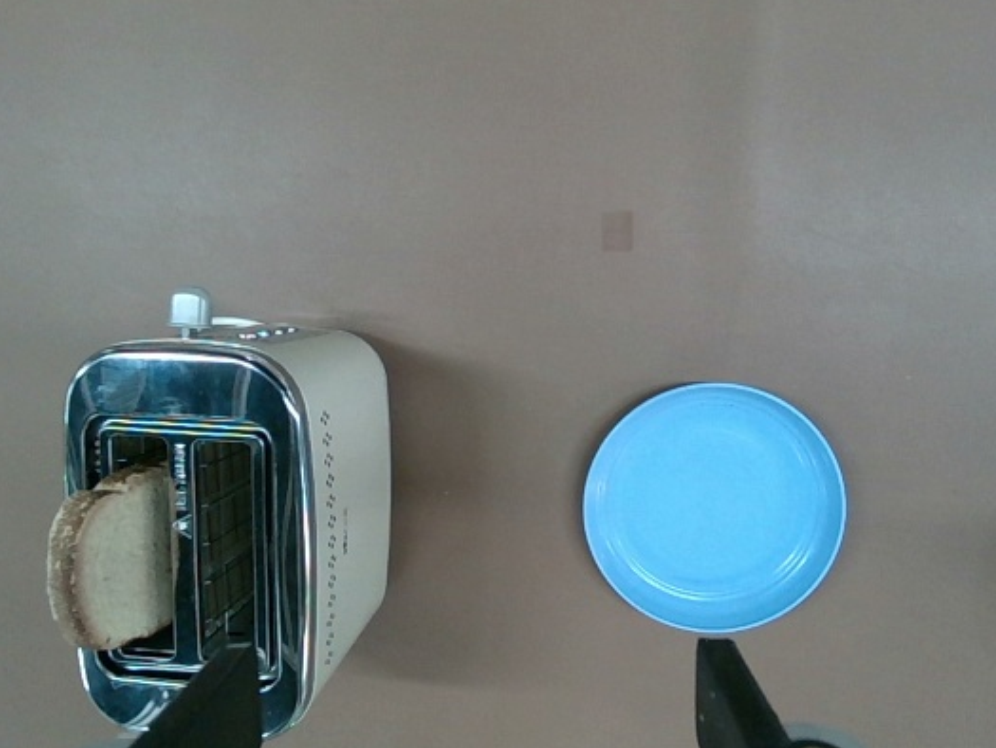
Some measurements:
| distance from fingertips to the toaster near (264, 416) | 29.7 centimeters. |
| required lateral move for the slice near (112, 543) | Left. |
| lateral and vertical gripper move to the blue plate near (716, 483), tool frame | Right by 15.6 centimeters and down by 5.8 centimeters. |
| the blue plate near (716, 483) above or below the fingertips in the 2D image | Above. |
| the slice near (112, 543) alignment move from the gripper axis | Left by 22.9 centimeters and down by 5.6 centimeters. |
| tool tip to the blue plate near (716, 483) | 44.4 centimeters. |
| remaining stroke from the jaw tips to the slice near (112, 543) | 25.0 centimeters. |
